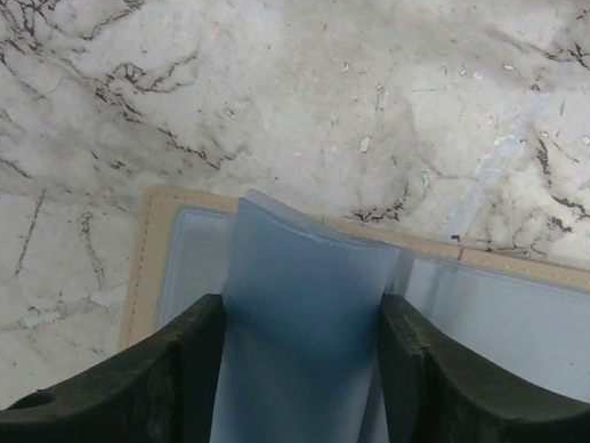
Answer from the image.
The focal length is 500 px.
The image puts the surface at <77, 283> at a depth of 17.1 centimeters.
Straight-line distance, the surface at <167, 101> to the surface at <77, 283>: 6.9 centimeters.
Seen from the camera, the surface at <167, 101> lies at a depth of 16.0 centimeters.
